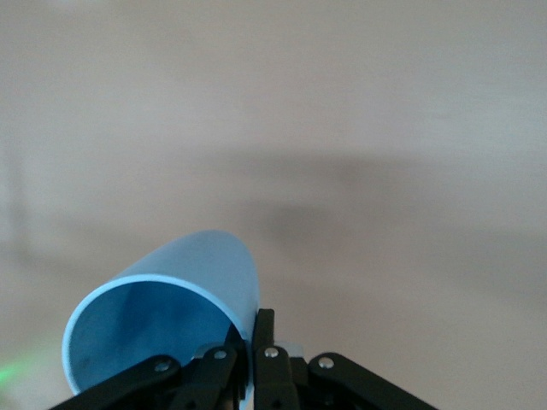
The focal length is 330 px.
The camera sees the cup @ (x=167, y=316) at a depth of 19 cm.
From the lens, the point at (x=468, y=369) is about 38 cm away.
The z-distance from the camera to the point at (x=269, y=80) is 42 cm.
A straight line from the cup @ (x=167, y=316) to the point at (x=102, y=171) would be 45 cm long.
